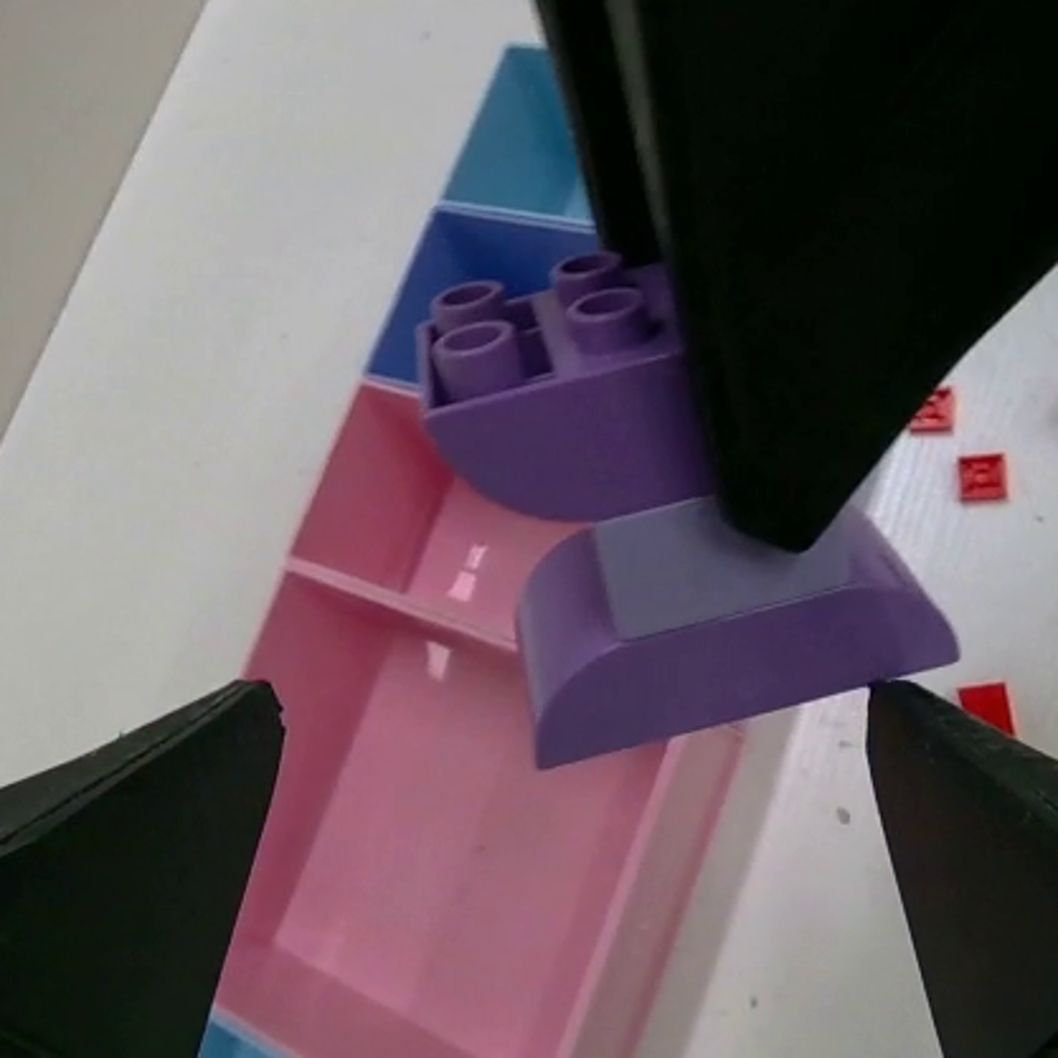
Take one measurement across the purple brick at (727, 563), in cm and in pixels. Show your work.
Actual size ≈ 1.5 cm
Edges: (712, 497), (739, 611)
Size in pixels = √((739 - 712)² + (611 - 497)²) = 117 px
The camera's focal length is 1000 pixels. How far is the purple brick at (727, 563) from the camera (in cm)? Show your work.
Distance = focal length × actual size / size in pixels = 1000 × 1.5 / 117 = 12.8 cm
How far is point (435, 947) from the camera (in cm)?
37.9
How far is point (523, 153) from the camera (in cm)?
41.4
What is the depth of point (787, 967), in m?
0.337
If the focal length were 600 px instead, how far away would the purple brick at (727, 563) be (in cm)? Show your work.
Distance = focal length × actual size / size in pixels = 600 × 1.5 / 117 = 7.7 cm
